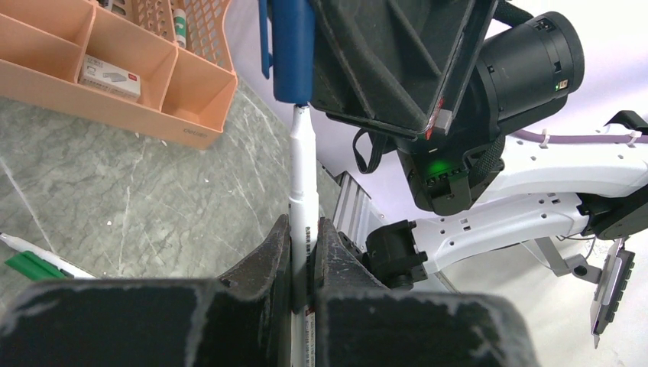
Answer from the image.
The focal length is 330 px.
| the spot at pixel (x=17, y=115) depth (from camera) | 29.1 cm |
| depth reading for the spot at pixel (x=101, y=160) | 32.8 cm |
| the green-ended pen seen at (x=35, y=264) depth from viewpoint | 24.1 cm |
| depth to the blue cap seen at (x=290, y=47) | 8.1 cm |
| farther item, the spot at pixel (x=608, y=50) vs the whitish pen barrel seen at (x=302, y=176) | the spot at pixel (x=608, y=50) |
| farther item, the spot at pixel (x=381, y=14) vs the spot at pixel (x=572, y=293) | the spot at pixel (x=572, y=293) |
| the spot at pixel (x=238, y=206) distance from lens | 44.3 cm |
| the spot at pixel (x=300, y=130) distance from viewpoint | 9.4 cm |
